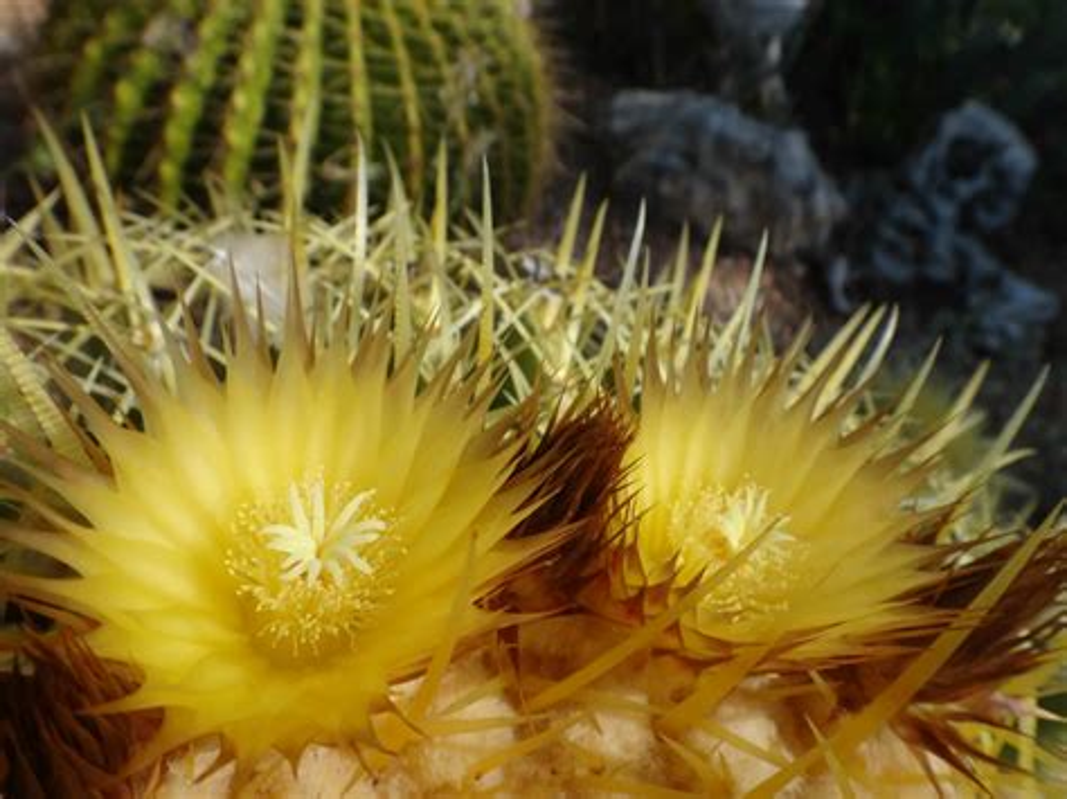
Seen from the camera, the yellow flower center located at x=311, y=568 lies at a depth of 21.6 cm.
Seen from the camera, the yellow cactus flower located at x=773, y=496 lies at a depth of 24.5 cm.
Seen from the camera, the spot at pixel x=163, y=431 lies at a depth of 22.2 cm.
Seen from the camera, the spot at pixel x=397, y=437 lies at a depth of 22.5 cm.
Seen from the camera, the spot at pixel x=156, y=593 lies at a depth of 21.6 cm.
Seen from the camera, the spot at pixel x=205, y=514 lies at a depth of 22.5 cm.
